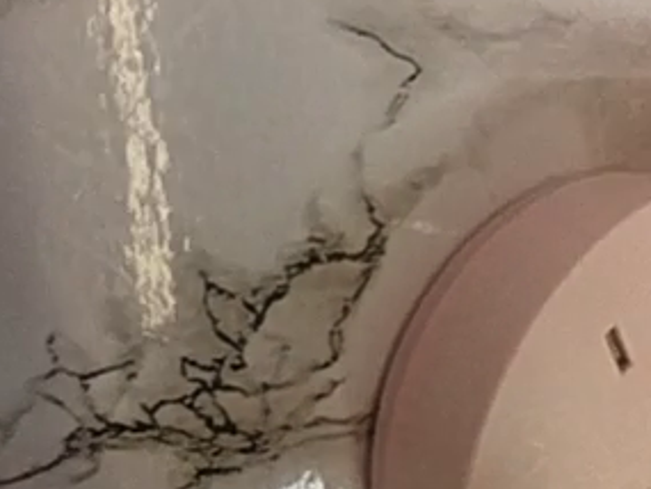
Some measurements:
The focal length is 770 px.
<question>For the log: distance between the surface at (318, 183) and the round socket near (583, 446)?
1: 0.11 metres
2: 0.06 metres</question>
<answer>2: 0.06 metres</answer>
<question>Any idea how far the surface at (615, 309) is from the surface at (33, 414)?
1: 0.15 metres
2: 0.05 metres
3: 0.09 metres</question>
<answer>3: 0.09 metres</answer>
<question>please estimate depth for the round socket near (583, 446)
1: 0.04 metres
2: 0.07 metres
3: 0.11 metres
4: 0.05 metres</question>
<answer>3: 0.11 metres</answer>
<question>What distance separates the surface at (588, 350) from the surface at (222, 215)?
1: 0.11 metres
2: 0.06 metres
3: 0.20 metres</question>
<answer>2: 0.06 metres</answer>
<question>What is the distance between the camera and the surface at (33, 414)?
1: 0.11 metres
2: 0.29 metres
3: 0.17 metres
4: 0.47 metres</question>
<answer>1: 0.11 metres</answer>
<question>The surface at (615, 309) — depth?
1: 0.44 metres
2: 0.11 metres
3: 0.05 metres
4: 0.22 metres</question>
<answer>2: 0.11 metres</answer>
